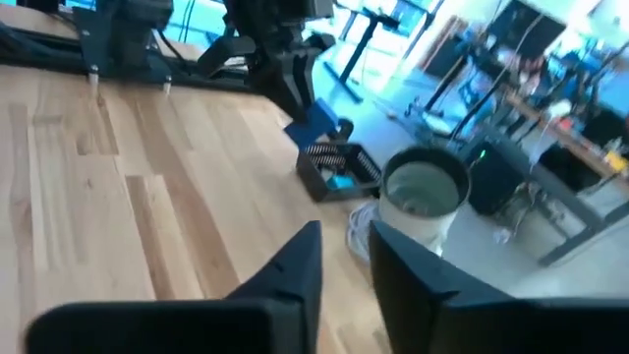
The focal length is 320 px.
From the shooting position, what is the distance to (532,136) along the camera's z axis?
3.213 metres

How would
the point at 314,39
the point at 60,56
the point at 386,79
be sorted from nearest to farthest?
1. the point at 314,39
2. the point at 60,56
3. the point at 386,79

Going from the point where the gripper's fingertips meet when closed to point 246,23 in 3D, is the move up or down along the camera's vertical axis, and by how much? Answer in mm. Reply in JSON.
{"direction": "up", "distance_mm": 176}

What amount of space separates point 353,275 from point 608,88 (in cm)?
354.1

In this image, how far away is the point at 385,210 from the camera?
0.422 m

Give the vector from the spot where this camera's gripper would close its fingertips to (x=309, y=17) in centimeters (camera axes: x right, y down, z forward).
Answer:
(-2.2, -17.3, 19.8)

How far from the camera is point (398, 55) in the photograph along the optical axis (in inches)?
191.07

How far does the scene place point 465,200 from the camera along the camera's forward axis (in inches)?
14.98

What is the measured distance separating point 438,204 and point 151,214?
37.7 centimetres

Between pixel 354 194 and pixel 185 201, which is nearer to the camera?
pixel 185 201

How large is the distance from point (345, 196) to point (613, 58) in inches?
136.30

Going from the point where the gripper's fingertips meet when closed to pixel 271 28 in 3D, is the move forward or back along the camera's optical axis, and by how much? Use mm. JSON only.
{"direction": "forward", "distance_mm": 214}

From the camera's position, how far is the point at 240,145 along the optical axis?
547mm

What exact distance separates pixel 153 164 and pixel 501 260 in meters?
2.463

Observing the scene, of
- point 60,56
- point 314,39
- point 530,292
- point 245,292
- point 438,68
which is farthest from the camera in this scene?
point 438,68

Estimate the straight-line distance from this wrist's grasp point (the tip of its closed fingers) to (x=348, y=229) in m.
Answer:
0.414

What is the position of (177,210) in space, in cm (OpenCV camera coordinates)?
(-17.9, 4.3, 39.6)

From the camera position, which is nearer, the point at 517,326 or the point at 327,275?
the point at 517,326

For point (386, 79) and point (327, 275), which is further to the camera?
point (386, 79)

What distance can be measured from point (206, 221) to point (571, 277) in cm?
317.5

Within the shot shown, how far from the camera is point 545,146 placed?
10.294 ft

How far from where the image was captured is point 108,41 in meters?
0.510

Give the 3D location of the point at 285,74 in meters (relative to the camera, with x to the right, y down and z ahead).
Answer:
(-0.037, -0.107, 0.331)

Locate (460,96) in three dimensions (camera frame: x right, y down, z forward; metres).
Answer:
(1.666, -0.951, 3.774)

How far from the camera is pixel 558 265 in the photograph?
261.3 cm

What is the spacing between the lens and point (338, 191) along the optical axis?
0.516 meters

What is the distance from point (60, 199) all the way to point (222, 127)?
271 mm
